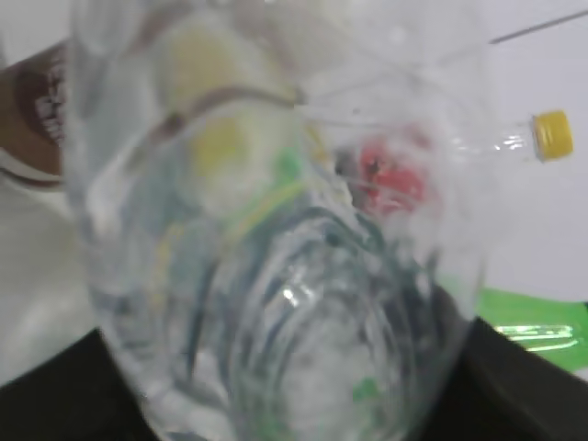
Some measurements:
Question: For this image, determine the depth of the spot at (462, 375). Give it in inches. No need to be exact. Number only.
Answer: 3

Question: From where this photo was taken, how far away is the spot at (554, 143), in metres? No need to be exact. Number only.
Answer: 0.29

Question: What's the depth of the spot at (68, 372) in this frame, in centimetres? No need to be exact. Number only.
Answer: 7

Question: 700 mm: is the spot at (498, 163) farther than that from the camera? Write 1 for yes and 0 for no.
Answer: 0

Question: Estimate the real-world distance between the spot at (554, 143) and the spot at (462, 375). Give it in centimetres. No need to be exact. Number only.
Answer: 26

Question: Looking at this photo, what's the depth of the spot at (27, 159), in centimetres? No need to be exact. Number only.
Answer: 18

